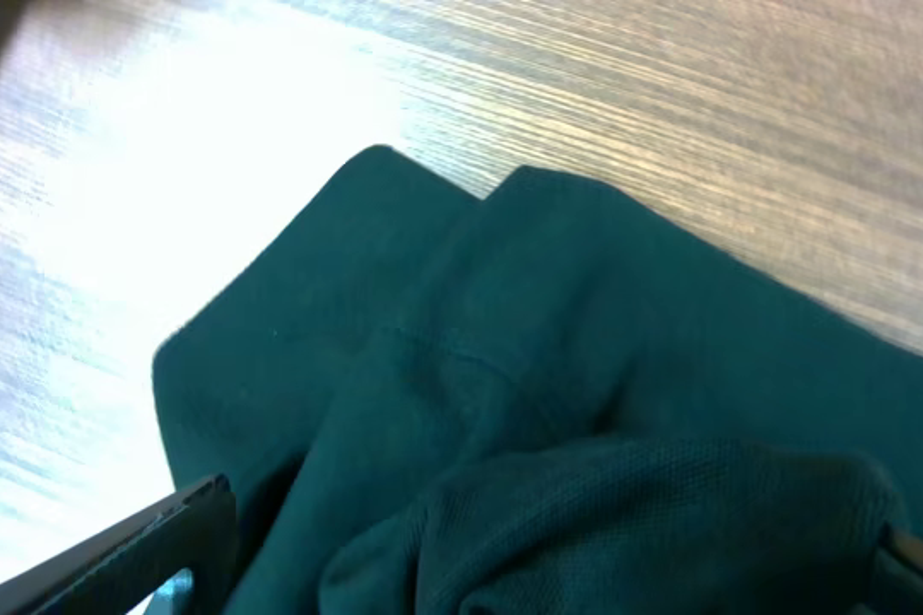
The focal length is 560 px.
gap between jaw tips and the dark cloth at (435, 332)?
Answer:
88 mm.
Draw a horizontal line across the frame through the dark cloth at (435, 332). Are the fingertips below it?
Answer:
Yes.
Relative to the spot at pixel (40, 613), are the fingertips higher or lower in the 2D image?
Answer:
Higher.
